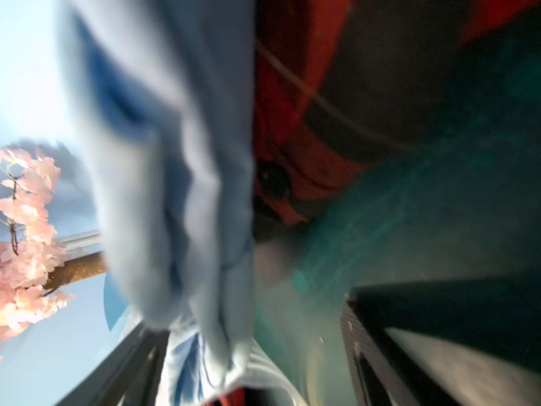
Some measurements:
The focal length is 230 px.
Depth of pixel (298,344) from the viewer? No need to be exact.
Maybe 5in.
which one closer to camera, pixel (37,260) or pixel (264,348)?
Pixel (264,348), it seems.
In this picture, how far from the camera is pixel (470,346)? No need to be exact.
Looks like 3in.
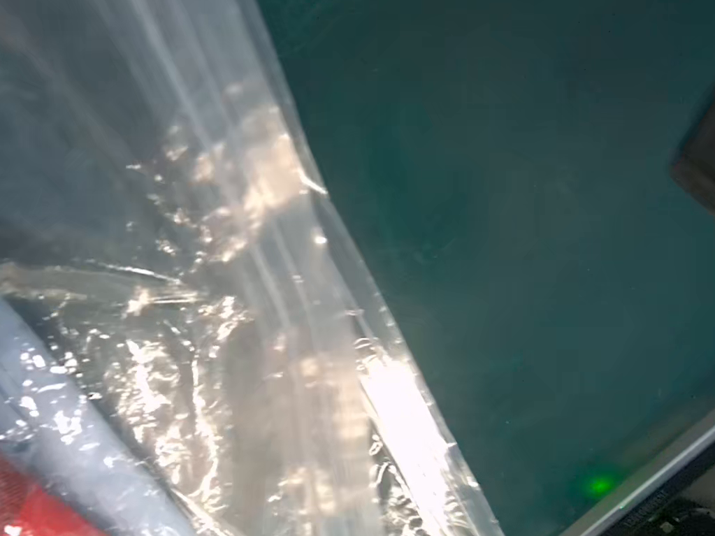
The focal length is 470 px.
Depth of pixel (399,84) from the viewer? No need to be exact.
Maybe 8in.
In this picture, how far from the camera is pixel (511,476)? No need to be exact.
Looks like 11in.
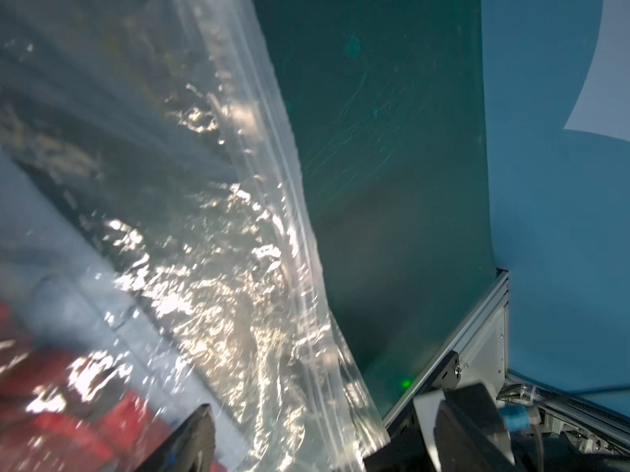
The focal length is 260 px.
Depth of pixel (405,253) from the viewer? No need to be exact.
Maybe 13in.
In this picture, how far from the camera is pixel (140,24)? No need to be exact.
Looks like 6in.
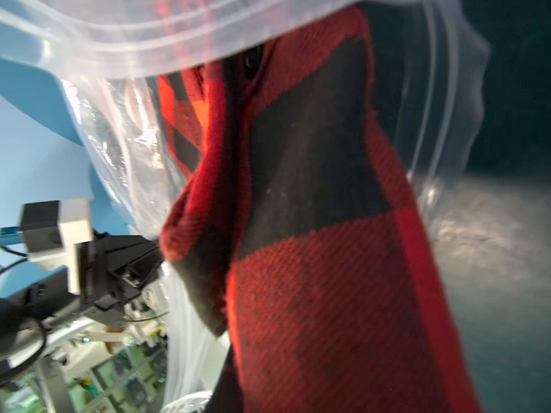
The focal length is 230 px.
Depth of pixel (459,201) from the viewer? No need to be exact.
Maybe 4in.
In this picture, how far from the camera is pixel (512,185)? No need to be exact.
Looks like 4in.
